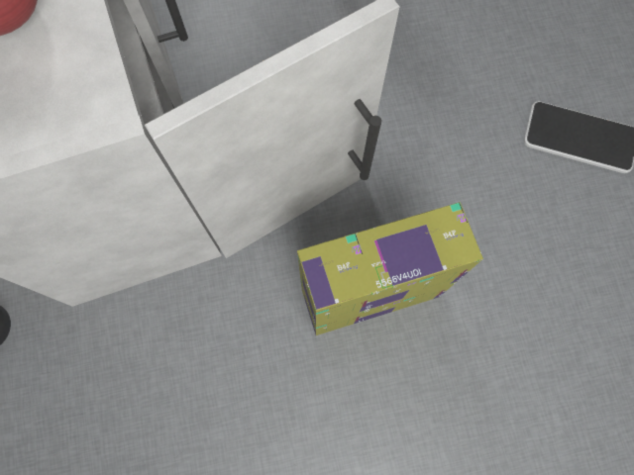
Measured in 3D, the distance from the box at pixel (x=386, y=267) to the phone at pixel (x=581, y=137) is 418 millimeters.
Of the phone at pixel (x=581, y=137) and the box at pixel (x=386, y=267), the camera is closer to the box.
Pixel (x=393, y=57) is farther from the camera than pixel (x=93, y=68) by 399 millimeters.
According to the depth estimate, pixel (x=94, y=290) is 684 millimeters from the camera.
